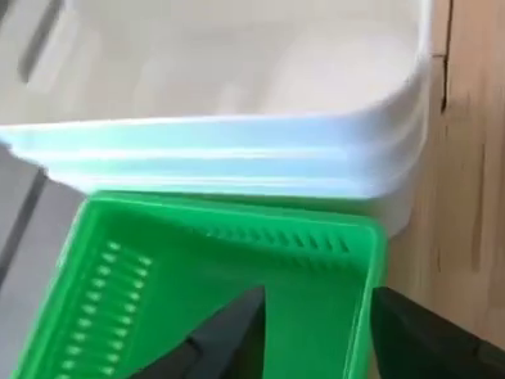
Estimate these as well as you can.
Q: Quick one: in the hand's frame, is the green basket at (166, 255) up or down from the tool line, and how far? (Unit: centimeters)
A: 4.9 down
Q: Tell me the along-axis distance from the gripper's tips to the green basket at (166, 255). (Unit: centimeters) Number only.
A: 15.2
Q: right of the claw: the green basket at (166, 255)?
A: No
